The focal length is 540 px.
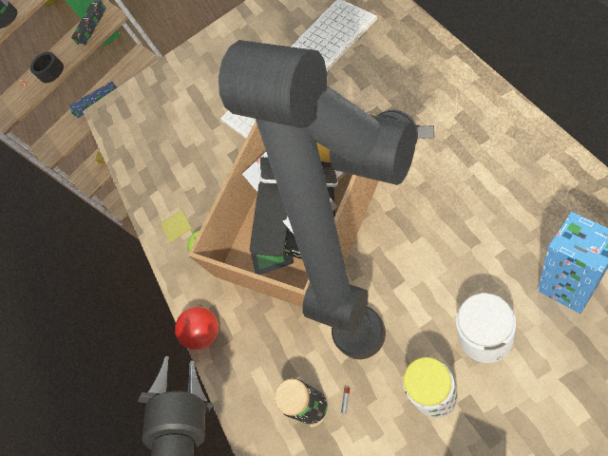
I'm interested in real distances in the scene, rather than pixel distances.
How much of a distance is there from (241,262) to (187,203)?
22.0 cm

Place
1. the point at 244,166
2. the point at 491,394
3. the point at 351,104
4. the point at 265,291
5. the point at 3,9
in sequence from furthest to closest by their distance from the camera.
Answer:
the point at 3,9 > the point at 244,166 > the point at 265,291 > the point at 491,394 > the point at 351,104

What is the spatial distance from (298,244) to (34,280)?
751 mm

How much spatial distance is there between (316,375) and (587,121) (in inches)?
26.15

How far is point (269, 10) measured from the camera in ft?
4.719

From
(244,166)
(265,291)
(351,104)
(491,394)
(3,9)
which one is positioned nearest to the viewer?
(351,104)

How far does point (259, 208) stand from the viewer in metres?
1.040

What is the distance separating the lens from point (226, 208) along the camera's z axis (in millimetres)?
1099

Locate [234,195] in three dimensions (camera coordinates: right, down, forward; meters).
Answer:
(-0.144, -0.068, 1.112)

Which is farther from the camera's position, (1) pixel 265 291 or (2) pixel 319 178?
(1) pixel 265 291

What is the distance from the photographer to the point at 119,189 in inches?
52.15

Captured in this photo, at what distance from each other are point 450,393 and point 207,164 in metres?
0.764

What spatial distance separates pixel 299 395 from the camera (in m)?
0.854

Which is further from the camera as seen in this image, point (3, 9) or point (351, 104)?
point (3, 9)

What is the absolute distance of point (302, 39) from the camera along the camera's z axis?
4.373 feet

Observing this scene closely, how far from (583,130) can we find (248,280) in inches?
26.64

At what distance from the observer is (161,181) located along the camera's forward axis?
1.294m

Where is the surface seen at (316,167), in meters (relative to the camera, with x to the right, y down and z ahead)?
(0.014, -0.065, 0.583)

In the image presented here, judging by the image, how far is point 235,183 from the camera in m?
1.104

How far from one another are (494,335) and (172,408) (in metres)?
0.473

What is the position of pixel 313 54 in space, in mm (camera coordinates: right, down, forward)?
(9, -158, 490)

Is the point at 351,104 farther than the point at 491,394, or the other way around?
the point at 491,394

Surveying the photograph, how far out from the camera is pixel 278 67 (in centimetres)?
47.4
